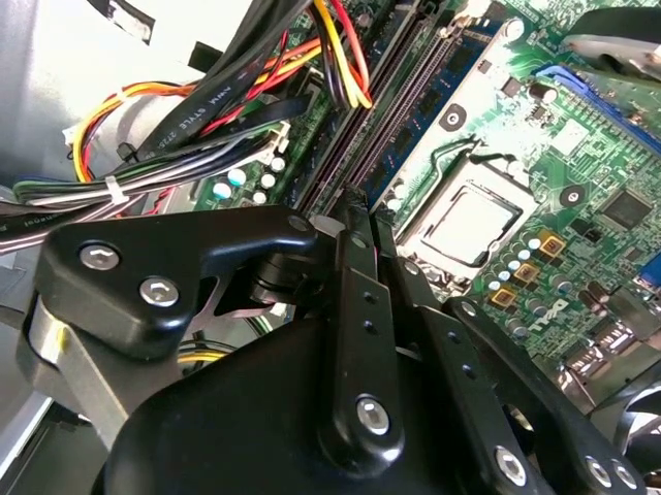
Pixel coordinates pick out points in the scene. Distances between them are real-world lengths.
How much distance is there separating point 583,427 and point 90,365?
0.098 metres

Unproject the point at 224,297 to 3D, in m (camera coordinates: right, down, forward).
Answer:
(-0.026, 0.013, 0.103)

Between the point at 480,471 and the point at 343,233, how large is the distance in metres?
0.074

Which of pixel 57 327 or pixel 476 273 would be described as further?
pixel 476 273

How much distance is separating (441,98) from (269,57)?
82mm

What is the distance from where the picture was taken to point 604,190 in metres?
0.194

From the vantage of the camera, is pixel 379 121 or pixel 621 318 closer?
pixel 379 121

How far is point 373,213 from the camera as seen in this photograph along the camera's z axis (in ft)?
0.512

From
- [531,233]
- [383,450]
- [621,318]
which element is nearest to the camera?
[383,450]

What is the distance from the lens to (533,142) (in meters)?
0.180

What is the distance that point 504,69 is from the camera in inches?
6.44

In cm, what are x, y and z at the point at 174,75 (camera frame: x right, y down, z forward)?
(-6.8, -7.5, 17.9)

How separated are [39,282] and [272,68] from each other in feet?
0.257

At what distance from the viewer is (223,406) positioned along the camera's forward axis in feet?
0.200

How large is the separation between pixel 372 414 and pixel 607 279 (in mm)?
217

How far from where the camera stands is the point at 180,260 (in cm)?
8.0

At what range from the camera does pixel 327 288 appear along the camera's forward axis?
0.332ft

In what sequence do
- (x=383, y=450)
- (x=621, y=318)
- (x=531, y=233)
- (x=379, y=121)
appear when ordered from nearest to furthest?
1. (x=383, y=450)
2. (x=379, y=121)
3. (x=531, y=233)
4. (x=621, y=318)

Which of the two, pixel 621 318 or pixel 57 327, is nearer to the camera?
pixel 57 327

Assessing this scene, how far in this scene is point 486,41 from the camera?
0.482 ft

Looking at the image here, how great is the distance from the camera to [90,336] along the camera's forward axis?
68mm

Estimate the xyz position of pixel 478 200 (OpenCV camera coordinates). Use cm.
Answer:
(6.9, -2.1, 18.9)

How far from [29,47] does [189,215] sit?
14.6cm
